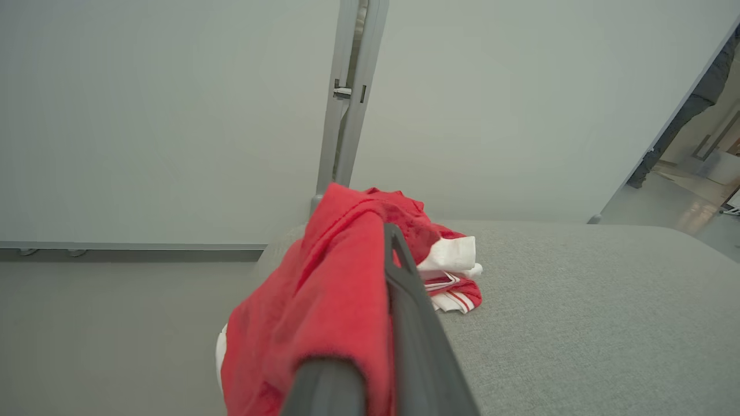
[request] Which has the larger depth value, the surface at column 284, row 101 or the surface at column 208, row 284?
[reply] surface at column 208, row 284
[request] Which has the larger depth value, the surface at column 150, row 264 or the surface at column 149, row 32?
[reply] surface at column 150, row 264
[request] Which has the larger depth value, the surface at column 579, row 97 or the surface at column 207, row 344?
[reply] surface at column 579, row 97
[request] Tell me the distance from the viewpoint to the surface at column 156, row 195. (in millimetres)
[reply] 569
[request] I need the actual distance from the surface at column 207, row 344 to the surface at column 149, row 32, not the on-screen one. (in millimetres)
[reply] 510
